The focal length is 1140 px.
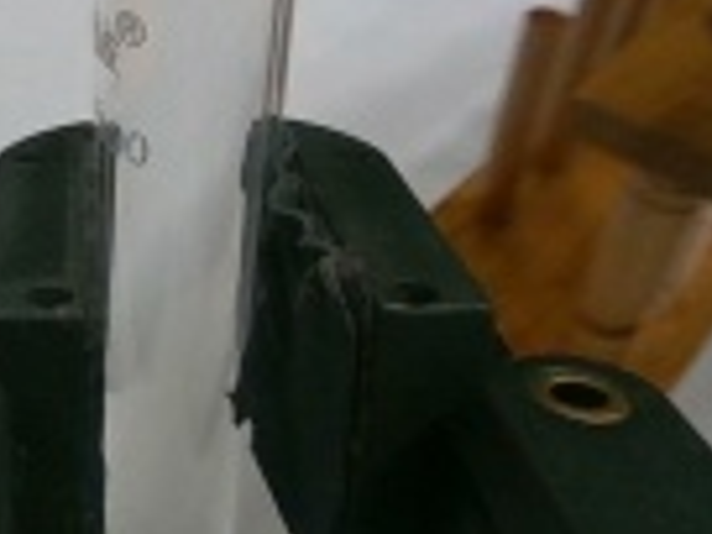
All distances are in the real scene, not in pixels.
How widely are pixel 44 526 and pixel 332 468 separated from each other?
0.021 meters

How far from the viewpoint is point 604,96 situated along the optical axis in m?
0.217

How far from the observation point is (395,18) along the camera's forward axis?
1.286 ft

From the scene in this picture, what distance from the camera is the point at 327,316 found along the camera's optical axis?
0.080m

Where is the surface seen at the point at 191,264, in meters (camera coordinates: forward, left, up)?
(0.084, 0.012, 0.000)

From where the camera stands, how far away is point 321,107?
1.139 feet

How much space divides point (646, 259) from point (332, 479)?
0.174 m

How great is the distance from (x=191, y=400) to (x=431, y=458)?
0.020m

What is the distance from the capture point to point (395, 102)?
1.169 ft

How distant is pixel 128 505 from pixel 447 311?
0.110 feet

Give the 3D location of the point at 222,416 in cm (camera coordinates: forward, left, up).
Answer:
(9.2, 1.1, -1.2)

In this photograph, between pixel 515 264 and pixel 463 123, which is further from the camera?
pixel 463 123

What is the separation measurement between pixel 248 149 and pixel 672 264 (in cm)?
17.7

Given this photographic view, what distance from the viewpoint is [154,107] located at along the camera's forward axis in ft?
0.257

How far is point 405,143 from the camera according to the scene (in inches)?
13.42

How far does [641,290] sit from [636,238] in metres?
0.014

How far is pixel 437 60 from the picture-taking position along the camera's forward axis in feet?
1.235

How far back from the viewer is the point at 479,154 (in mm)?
343

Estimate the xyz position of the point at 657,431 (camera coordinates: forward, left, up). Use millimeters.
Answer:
(74, -17, -9)
